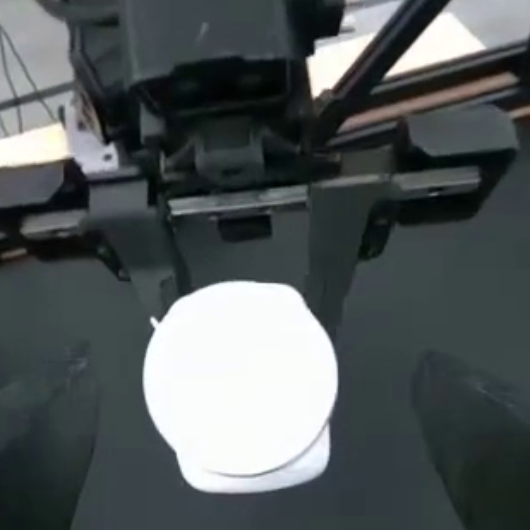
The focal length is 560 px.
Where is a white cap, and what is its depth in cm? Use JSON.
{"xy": [240, 362], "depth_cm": 11.1}
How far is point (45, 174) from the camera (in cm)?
19.5
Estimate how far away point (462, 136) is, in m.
0.173
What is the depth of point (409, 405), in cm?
35.7
